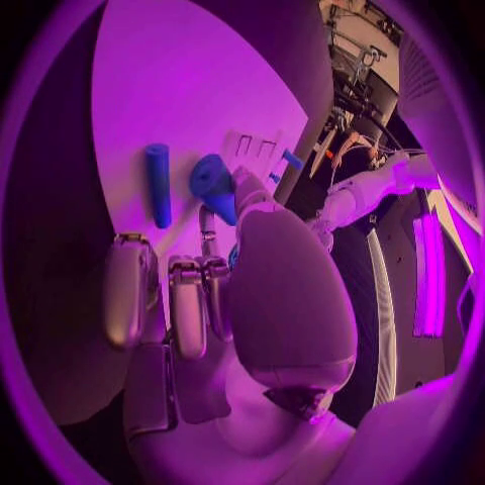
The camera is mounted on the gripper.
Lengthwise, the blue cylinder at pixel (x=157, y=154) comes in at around 5 cm.
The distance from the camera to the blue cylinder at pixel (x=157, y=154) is 6 cm.
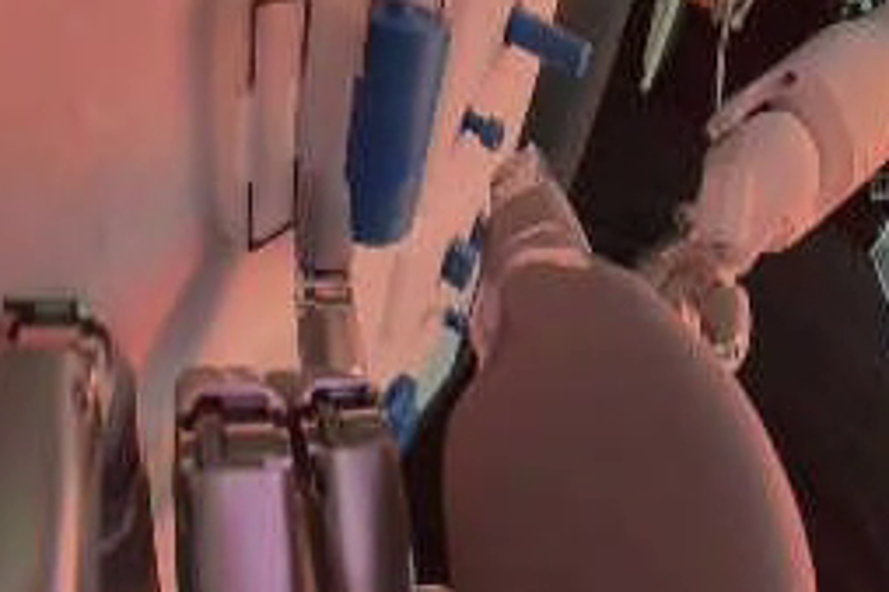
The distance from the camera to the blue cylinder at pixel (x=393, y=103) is 13 cm.
